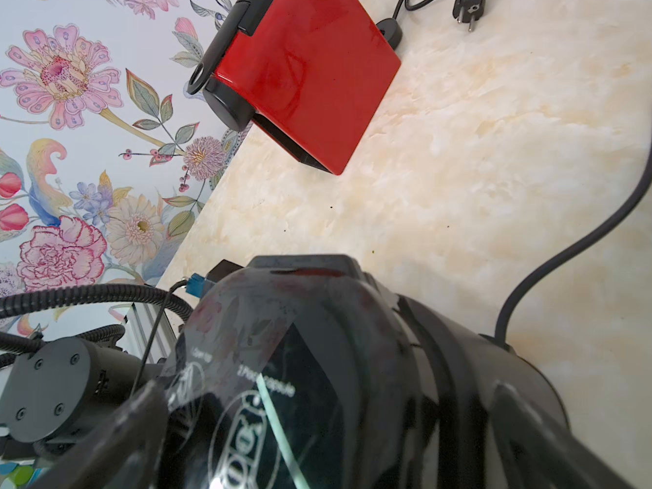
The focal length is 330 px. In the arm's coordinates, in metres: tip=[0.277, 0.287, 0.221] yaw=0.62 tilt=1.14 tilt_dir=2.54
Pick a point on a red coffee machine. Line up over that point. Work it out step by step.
Red coffee machine: at (307, 65)
Going straight down, the gripper lands at: (503, 428)
Gap right in the picture ≈ -0.102 m
Gap up in the picture ≈ 0.339 m
Picture right, in the arm's axes = (cos(yaw), sin(yaw)) = (cos(0.62), sin(0.62)) = (0.814, 0.581)
Picture up, in the arm's axes = (-sin(yaw), cos(yaw)) = (-0.581, 0.814)
Move = gap right × picture right + gap up × picture up = -0.102 × (0.814, 0.581) + 0.339 × (-0.581, 0.814) = (-0.280, 0.217) m
New position = tip + move = (0.277, 0.287) + (-0.280, 0.217) = (-0.003, 0.504) m
Length of the move = √((-0.280)² + 0.217²) = 0.354 m
Already lined up (within 0.02 m)? 0.354 ≥ 0.02, so no
